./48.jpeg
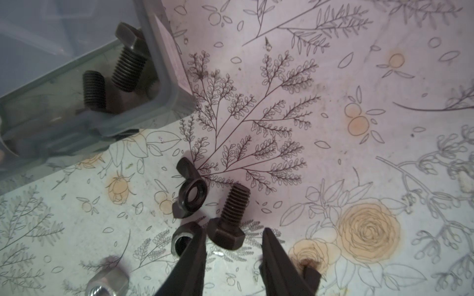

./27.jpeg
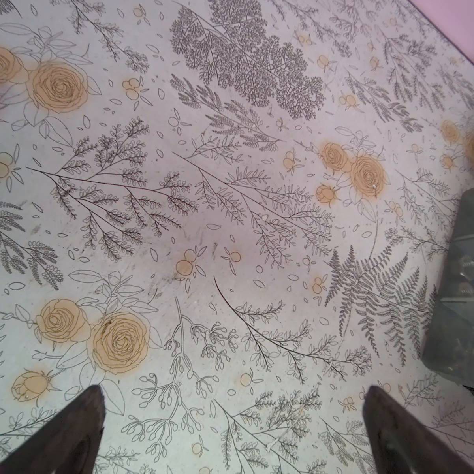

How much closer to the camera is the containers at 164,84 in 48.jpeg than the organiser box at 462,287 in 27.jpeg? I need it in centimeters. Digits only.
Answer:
18.0
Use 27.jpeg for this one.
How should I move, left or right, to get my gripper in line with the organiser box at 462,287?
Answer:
right
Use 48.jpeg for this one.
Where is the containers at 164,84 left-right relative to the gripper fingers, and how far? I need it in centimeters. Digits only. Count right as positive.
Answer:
-2.7
